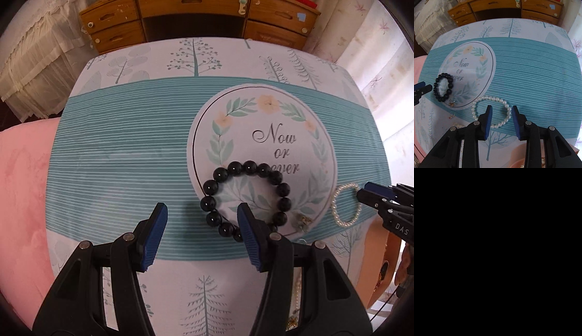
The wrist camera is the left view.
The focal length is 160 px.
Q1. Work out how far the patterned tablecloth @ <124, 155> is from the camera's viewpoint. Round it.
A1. 17 cm

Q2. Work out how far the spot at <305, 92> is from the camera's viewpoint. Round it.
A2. 20 cm

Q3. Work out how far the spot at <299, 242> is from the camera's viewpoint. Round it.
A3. 14 cm

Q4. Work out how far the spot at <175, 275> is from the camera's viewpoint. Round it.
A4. 13 cm

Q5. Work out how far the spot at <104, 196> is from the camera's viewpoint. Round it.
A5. 15 cm

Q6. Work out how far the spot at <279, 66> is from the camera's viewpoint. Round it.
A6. 22 cm

